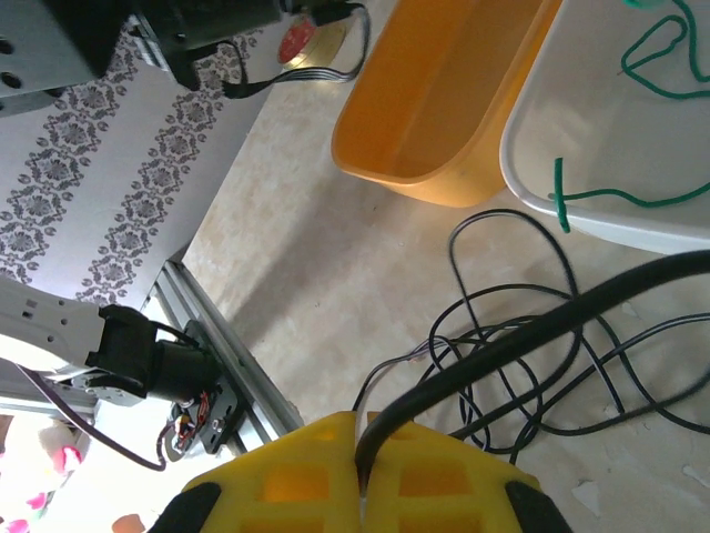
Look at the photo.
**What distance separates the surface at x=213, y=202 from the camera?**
0.695 meters.

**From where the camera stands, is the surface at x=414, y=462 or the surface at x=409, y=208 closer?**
The surface at x=414, y=462.

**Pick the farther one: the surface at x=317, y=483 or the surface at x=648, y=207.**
The surface at x=648, y=207.

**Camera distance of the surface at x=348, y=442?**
0.076 meters.

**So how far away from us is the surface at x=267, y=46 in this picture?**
0.729 meters.

